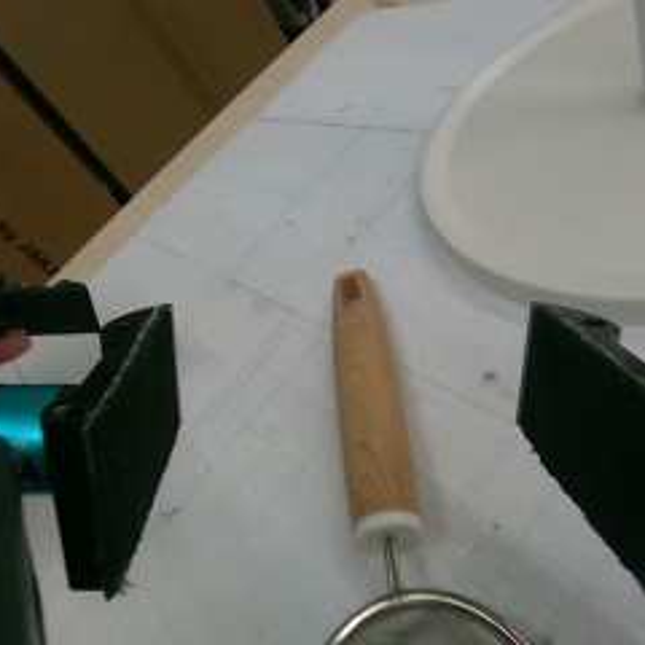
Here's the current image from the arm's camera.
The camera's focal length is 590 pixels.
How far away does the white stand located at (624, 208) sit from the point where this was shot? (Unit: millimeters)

About 204 millimeters

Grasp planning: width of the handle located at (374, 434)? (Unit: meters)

About 0.022 meters

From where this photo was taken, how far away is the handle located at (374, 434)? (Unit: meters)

About 0.189 meters

